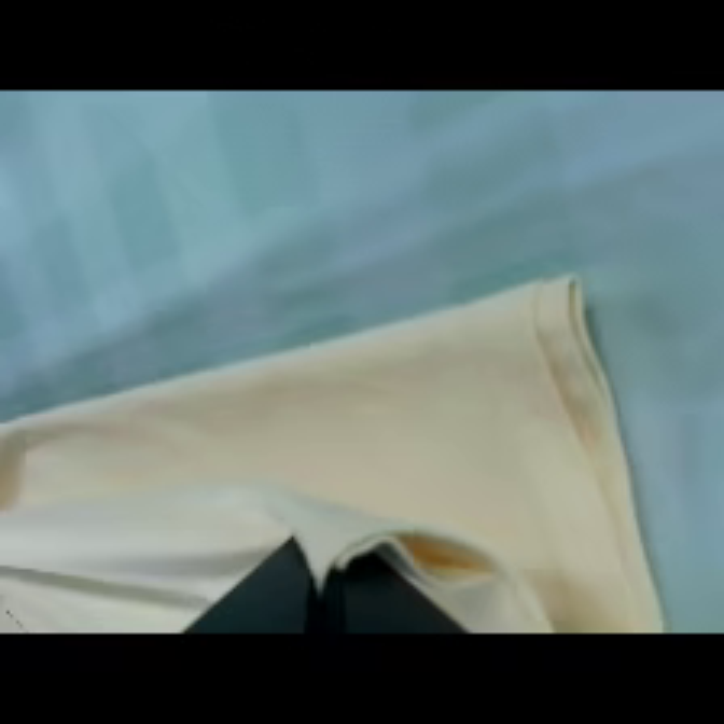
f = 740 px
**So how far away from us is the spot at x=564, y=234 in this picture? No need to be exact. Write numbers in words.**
Nineteen centimetres

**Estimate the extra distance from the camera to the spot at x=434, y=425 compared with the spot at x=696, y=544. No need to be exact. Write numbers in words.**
Four centimetres

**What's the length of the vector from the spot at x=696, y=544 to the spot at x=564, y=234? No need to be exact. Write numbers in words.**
Nine centimetres

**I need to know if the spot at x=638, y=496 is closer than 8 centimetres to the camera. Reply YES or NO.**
NO

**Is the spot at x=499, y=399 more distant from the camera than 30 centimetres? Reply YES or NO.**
NO

